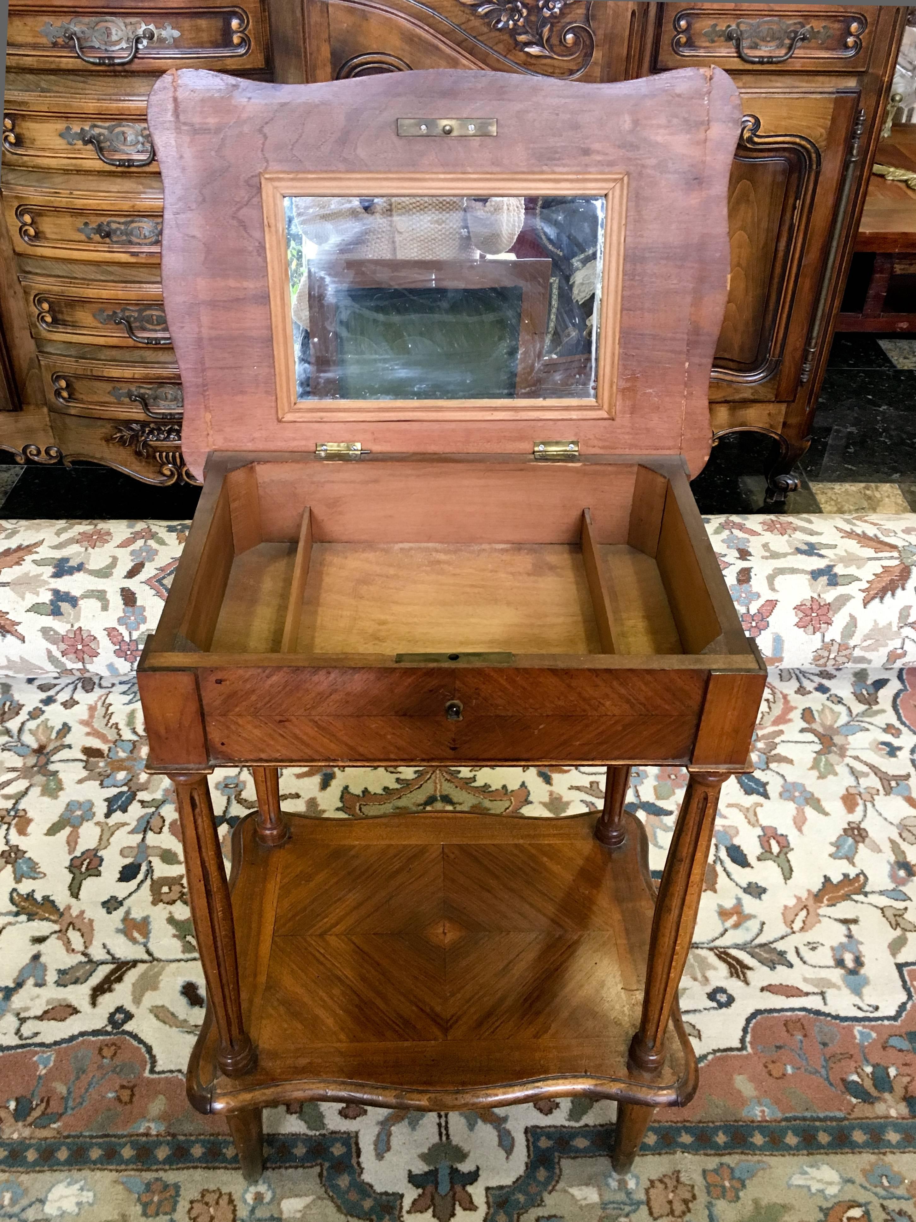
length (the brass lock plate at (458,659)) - 0.09 m
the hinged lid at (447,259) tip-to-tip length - 0.48 m
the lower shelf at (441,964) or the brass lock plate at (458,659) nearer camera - the brass lock plate
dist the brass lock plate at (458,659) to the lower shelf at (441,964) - 0.49 m
